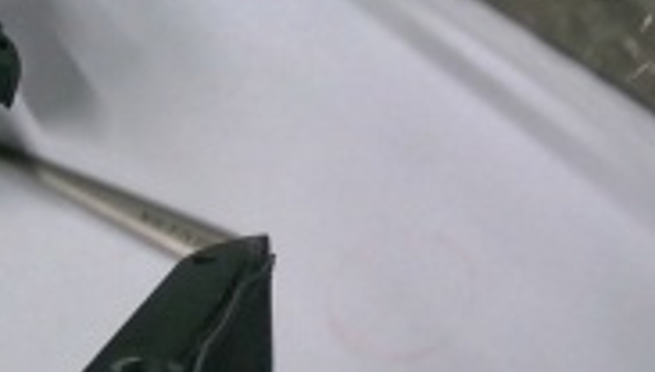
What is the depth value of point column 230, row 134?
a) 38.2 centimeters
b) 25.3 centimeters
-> b) 25.3 centimeters
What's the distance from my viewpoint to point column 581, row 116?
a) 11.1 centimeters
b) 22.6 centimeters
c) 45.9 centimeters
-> b) 22.6 centimeters
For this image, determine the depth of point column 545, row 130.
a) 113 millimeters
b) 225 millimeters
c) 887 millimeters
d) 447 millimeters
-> b) 225 millimeters
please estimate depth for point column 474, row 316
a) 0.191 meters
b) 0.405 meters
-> a) 0.191 meters
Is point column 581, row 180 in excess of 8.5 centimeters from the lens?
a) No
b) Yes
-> b) Yes
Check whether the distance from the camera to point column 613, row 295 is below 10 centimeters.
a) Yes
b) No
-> b) No
